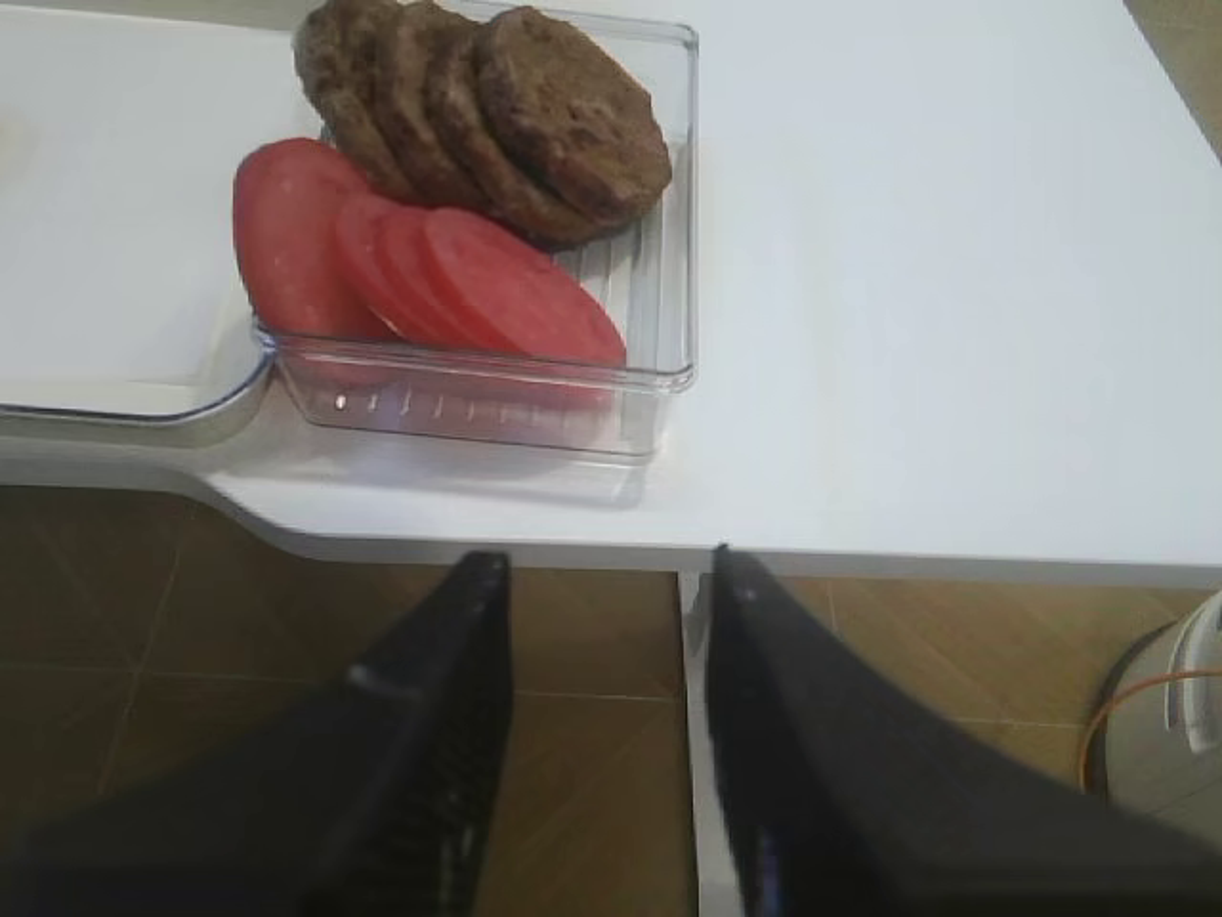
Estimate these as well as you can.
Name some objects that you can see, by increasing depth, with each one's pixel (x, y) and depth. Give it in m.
- red tomato slice: [289, 195], 0.284 m
- red tomato slice: [400, 235], 0.291 m
- red tomato slice: [359, 218], 0.299 m
- red tomato slice: [501, 289], 0.300 m
- brown meat patty: [331, 81], 0.319 m
- brown meat patty: [455, 111], 0.322 m
- brown meat patty: [419, 31], 0.344 m
- brown meat patty: [554, 100], 0.344 m
- clear plastic container: [644, 277], 0.370 m
- white tray: [123, 140], 0.386 m

